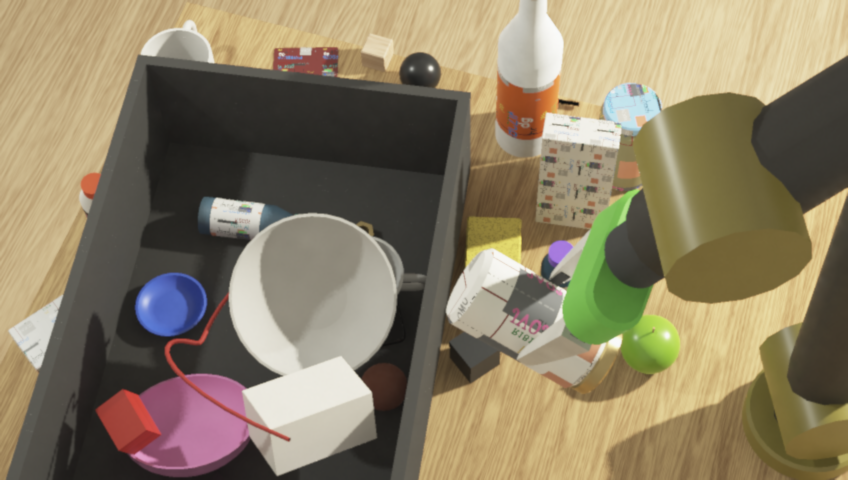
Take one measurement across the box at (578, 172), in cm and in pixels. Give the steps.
True size ≈ 8.6 cm
Edge pixels: (540, 167), (613, 177)
Size in the image = √((613 − 540)² + (177 − 167)²) = 74 px
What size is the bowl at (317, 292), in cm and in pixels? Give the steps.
True size ≈ 18.3 cm
Edge pixels: (229, 300), (395, 286)
Size in the image = √((395 − 229)² + (300 − 286)²) = 167 px
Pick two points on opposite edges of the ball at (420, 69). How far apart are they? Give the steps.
True size ≈ 5.1 cm
Edge pixels: (400, 67), (440, 71)
Size in the image = √((440 − 400)² + (71 − 67)²) = 40 px
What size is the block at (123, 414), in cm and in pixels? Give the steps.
True size ≈ 6.3 cm
Edge pixels: (113, 397), (142, 447)
Size in the image = √((142 − 113)² + (447 − 397)²) = 58 px
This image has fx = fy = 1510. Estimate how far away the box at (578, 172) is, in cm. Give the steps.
Depth = focal length × true size / size in the image = 1510 × 8.6 / 74 = 175.5 cm
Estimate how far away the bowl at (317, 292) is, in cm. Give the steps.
Depth = focal length × true size / size in the image = 1510 × 18.3 / 167 = 165.5 cm
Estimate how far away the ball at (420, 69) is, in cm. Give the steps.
Depth = focal length × true size / size in the image = 1510 × 5.1 / 40 = 192.5 cm
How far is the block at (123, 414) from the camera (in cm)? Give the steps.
Depth = focal length × true size / size in the image = 1510 × 6.3 / 58 = 164.0 cm
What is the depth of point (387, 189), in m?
1.89
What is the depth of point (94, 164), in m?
2.78
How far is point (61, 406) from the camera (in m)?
1.63
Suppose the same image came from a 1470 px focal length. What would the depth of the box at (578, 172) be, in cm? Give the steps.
Depth = focal length × true size / size in the image = 1470 × 8.6 / 74 = 170.8 cm
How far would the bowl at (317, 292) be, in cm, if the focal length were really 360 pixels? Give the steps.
Depth = focal length × true size / size in the image = 360 × 18.3 / 167 = 39.4 cm
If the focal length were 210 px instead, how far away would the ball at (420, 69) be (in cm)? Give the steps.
Depth = focal length × true size / size in the image = 210 × 5.1 / 40 = 26.8 cm
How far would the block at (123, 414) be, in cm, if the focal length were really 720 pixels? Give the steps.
Depth = focal length × true size / size in the image = 720 × 6.3 / 58 = 78.2 cm
